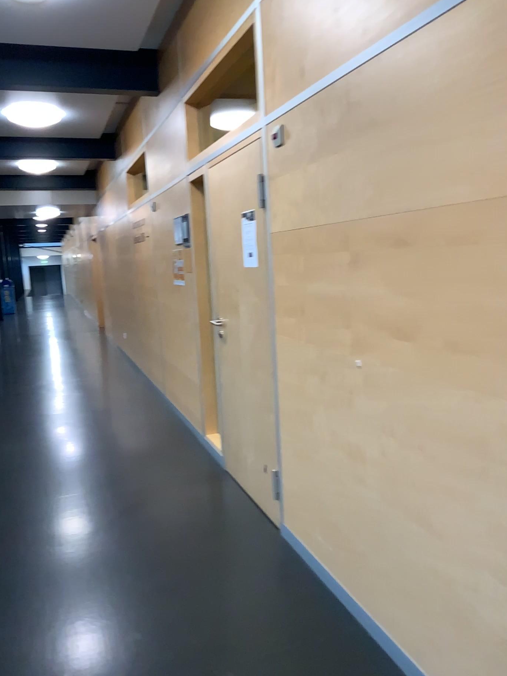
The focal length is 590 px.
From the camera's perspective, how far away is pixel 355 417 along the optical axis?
7.27ft

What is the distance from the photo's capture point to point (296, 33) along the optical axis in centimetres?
241

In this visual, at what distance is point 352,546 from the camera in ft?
7.67

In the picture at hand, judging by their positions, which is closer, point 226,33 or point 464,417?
point 464,417

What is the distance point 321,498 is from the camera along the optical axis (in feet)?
8.45

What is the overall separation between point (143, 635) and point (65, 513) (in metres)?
1.33

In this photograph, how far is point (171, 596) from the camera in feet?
8.39

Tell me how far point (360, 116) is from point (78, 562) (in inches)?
93.3

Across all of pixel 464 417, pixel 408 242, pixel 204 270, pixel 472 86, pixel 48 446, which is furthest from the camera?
pixel 48 446

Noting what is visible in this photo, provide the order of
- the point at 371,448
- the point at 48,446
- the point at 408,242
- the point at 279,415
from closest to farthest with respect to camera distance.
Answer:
the point at 408,242 < the point at 371,448 < the point at 279,415 < the point at 48,446

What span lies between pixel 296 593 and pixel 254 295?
1454 millimetres

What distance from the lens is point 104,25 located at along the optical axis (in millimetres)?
3941

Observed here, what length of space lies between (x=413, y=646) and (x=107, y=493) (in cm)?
225

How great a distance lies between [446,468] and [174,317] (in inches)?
139

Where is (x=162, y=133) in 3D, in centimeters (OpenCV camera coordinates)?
(-72, -163, 472)

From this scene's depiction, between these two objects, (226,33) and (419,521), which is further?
(226,33)

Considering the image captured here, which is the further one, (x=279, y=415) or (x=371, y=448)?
(x=279, y=415)

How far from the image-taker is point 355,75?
199 cm

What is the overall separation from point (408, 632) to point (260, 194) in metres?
1.98

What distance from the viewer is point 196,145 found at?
4.31 m

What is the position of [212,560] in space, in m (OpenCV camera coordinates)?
(-0.19, 1.07, 2.85)

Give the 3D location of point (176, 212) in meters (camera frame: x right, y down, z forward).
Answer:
(-0.61, -1.00, 4.66)

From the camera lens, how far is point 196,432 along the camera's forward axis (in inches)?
190
